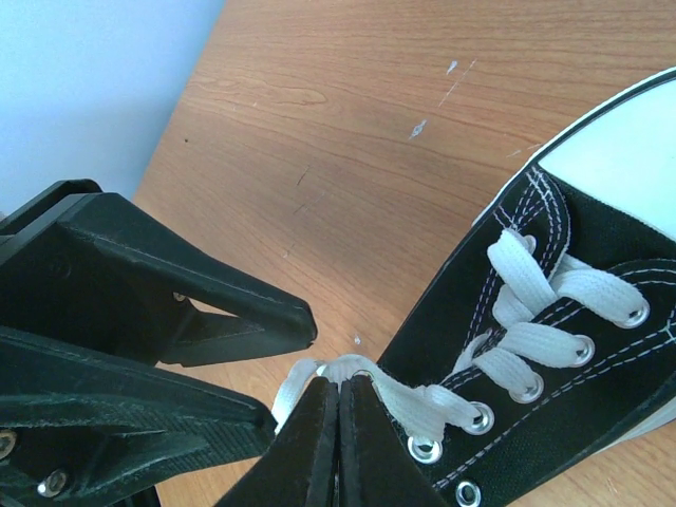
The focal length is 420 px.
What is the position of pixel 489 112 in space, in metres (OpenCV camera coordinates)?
(0.075, -0.070, 0.205)

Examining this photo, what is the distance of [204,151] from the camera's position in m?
0.44

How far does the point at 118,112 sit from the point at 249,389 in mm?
464

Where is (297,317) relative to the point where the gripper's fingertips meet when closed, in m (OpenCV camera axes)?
(-0.013, -0.016, 0.021)

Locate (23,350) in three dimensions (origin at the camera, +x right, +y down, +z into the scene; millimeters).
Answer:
(-68, 21, 88)

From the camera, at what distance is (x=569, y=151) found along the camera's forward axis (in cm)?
13.7

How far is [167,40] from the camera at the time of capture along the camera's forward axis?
1.811ft

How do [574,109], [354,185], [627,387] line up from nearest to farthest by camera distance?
[627,387], [574,109], [354,185]

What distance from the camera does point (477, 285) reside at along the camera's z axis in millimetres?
152

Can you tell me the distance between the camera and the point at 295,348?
13.1 centimetres

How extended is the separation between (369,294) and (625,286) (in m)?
0.14

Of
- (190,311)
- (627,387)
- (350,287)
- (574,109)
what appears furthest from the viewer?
(350,287)

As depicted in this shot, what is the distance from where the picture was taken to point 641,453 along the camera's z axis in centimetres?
13.0

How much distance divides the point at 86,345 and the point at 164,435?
0.163ft

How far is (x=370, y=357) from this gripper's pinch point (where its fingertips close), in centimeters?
12.2

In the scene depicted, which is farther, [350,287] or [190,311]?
[350,287]

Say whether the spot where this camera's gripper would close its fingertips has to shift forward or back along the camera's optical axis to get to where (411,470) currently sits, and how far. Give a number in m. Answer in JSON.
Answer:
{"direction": "back", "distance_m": 0.039}

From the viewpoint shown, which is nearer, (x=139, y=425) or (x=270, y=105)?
(x=139, y=425)

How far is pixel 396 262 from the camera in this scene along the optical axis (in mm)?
219

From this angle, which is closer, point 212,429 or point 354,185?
point 212,429

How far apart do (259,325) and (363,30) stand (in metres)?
0.26

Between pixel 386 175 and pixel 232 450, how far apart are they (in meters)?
0.18

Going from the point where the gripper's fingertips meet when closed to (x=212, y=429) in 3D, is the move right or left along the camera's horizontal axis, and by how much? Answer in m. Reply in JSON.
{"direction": "left", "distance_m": 0.028}

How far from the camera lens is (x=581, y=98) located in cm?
17.5

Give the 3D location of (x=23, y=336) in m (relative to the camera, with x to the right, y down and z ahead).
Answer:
(-0.069, 0.018, 0.090)

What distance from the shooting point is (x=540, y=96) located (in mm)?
188

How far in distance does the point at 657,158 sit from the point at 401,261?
122 mm
